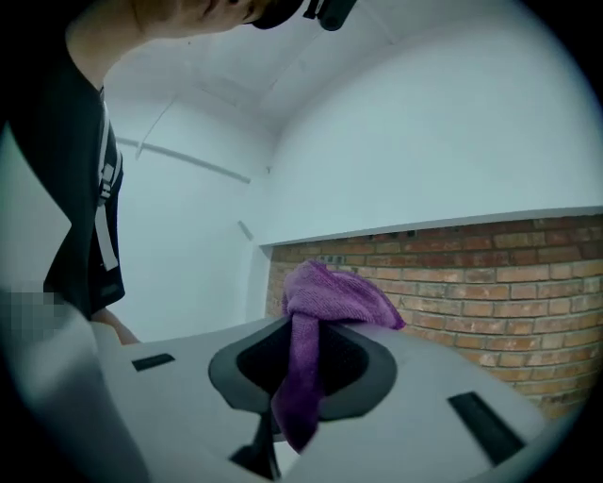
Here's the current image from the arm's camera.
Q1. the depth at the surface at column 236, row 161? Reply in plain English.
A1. Its depth is about 1411 mm.

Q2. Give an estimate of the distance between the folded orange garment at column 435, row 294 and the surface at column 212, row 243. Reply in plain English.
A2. I don't see any folded orange garment in this image.

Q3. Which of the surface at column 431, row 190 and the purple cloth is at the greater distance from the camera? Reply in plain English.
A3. The surface at column 431, row 190 is deeper.

